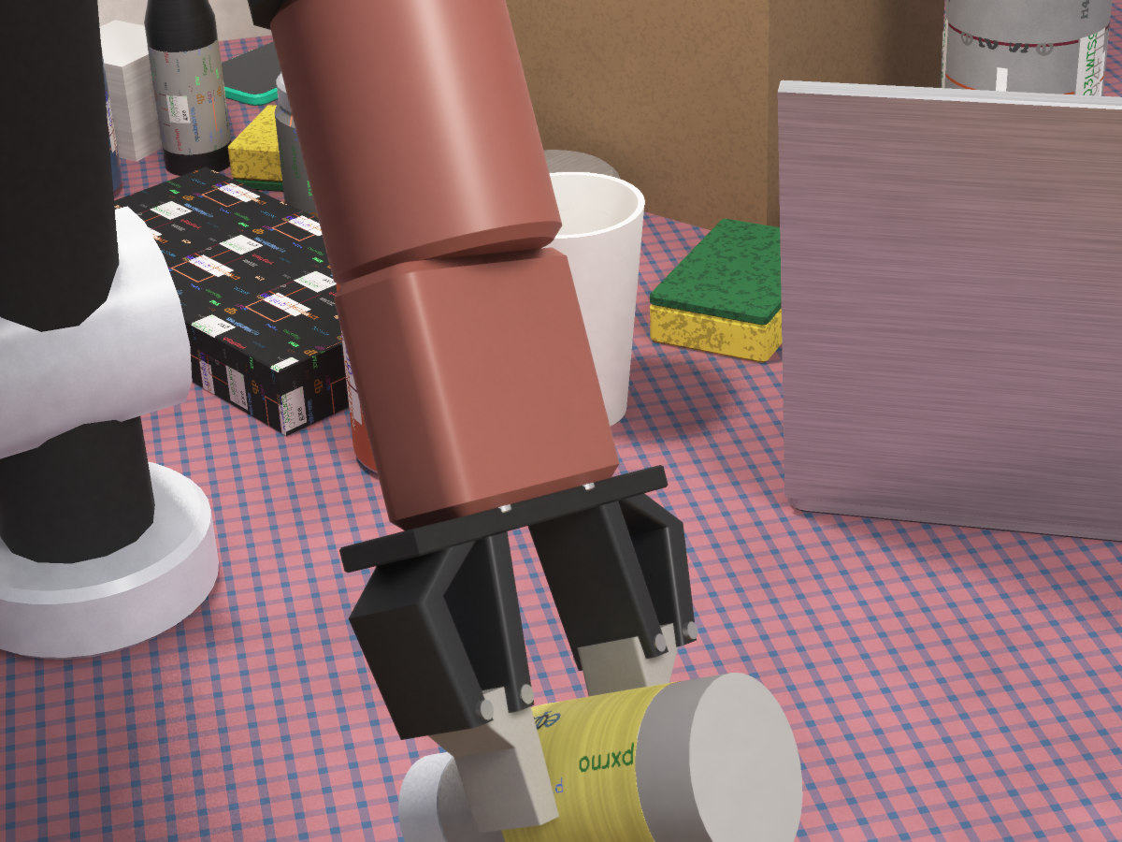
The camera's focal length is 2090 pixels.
For this photo, is point (x=197, y=460) or point (x=150, y=152) closer to the camera?
Answer:
Point (x=197, y=460).
Give the depth of point (x=523, y=132) relative to the camera. A rough figure will do.
Answer:
50 centimetres.
Tell me if the sponge at (x=724, y=295) is farther away than point (x=832, y=739). Reply YES or NO.
Answer:
YES.
Depth reading at point (x=111, y=149)? A rough figure will do.
Answer:
127 centimetres.
What's nearer the camera in this picture, point (x=4, y=608) or point (x=273, y=271)?
Answer:
Point (x=4, y=608).
